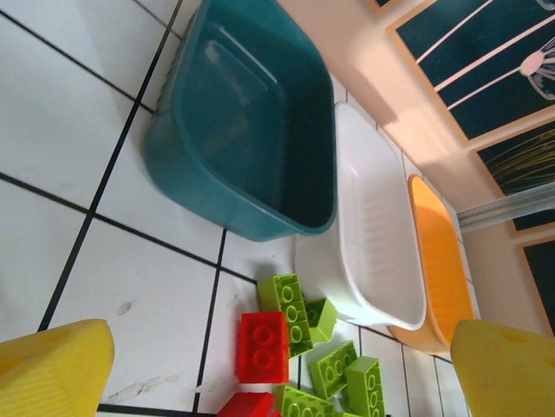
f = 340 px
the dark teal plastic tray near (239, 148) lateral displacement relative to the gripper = 3.7 centimeters left
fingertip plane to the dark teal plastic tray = 25.1 centimeters
